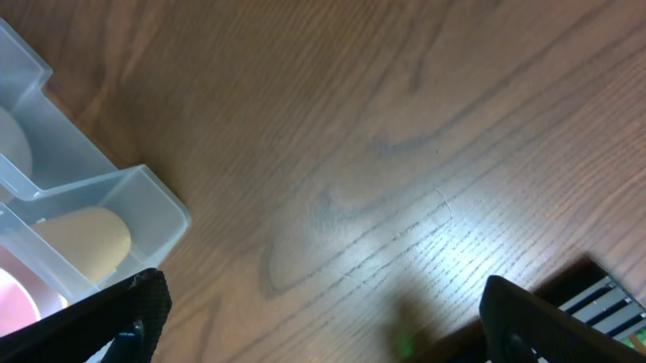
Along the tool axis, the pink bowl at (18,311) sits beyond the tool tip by 7.9 centimetres.
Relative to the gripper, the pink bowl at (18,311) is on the left.
